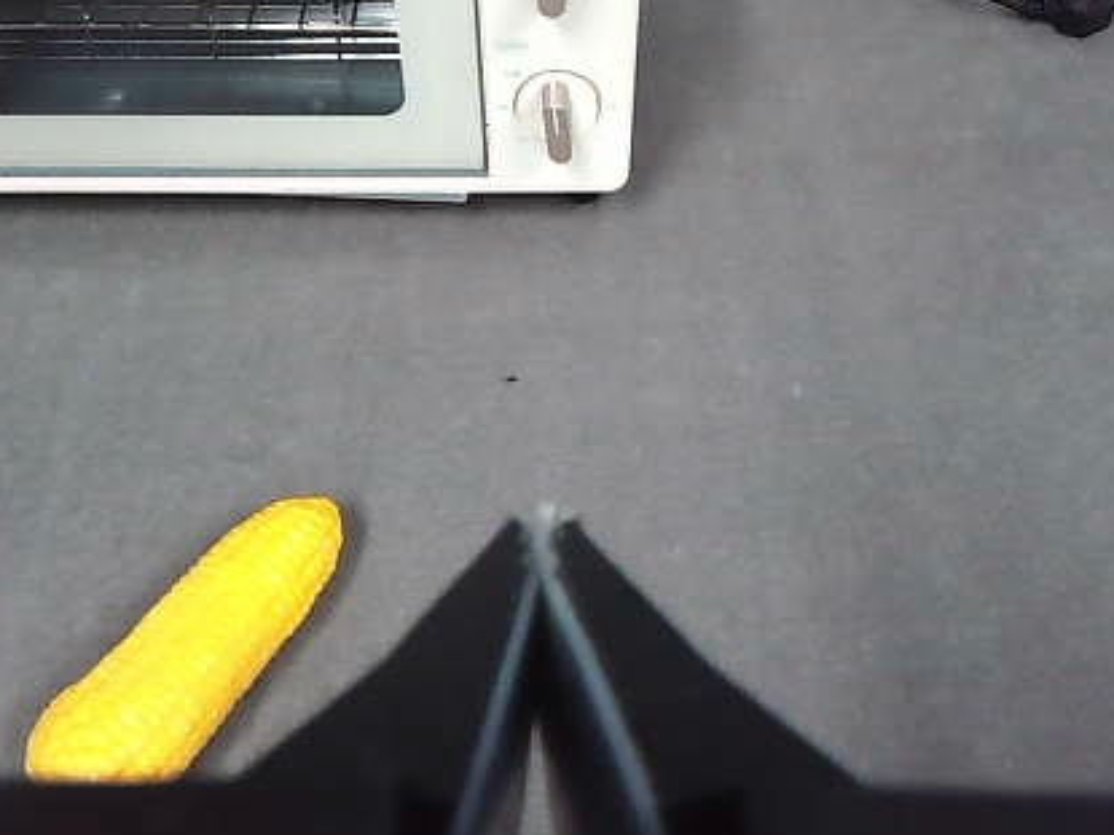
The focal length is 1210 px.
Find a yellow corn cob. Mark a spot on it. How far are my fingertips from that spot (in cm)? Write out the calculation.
Where the fingertips would meet: at (549, 546), depth: about 13.4 cm
Yellow corn cob: at (194, 648), depth: about 39.5 cm
Forward = object depth - fingertip depth = 39.5 - 13.4 = 26.1 cm
Right of the fingertips: about -11.6 cm
Down from the fingertips: about 8.3 cm
Total distance = sqrt(forward^2 + right^2 + down^2) = sqrt(26.1^2 + (-11.6)^2 + 8.3^2) = 29.7 cm
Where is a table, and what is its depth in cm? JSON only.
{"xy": [879, 347], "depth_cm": 53.1}
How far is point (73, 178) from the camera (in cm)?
55.1
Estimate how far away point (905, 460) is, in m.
0.493
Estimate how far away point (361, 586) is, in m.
0.454
